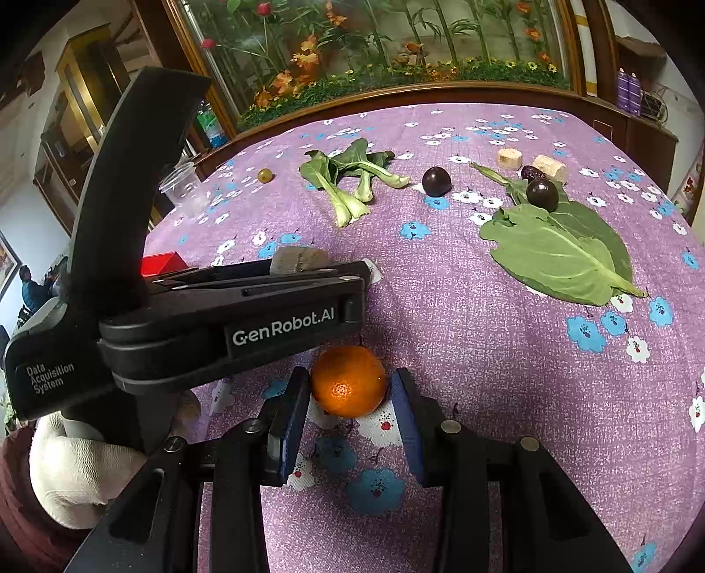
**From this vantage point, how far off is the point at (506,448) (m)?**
0.065 m.

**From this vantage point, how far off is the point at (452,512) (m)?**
0.044 m.

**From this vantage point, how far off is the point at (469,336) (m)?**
0.129 m.

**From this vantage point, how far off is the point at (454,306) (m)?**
0.142 m.

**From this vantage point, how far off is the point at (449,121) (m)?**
0.353 m.

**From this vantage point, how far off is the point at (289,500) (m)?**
0.100 m.

